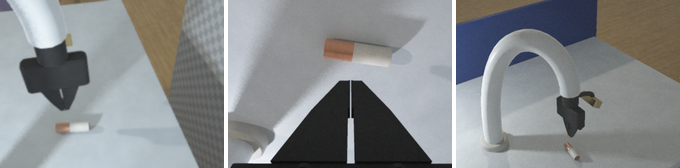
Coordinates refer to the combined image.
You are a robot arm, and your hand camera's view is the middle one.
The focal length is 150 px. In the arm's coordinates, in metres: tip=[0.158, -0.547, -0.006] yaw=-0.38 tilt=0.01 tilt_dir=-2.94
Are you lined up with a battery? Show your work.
Battery: at (357, 53)
Where the gripper would land: (350, 55)
Offset right in the image ≈ 0.007 m
Offset up in the image ≈ 0.003 m
Image right, in the arm's axes = (cos(yaw), sin(yaw)) = (cos(-0.38), sin(-0.38)) = (0.929, -0.371)
Image up, in the arm's axes = (-sin(yaw), cos(yaw)) = (0.371, 0.929)
Move = offset right × image right + offset up × image up = 0.007 × (0.929, -0.371) + 0.003 × (0.371, 0.929) = (0.008, 0.000) m
Goal = tip + move = (0.158, -0.547) + (0.008, 0.000) = (0.166, -0.547) m
Length of the move = √(0.008² + 0.000²) = 0.008 m
Lined up (within 0.02 m)? 0.008 < 0.02, so yes
